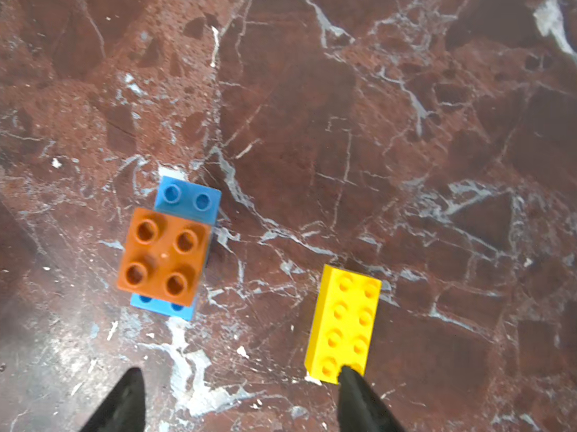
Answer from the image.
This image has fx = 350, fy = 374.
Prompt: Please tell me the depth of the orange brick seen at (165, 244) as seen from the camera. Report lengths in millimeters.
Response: The orange brick seen at (165, 244) sits about 142 millimeters away.

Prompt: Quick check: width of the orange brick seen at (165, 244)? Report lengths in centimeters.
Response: 3.2 centimeters, roughly.

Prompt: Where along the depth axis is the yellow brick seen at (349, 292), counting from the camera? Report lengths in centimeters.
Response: Approximately 21.8 centimeters.

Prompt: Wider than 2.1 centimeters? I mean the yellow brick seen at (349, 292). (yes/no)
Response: yes

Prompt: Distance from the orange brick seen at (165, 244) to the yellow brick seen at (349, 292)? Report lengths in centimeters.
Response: About 13.1 centimeters, straight-line.

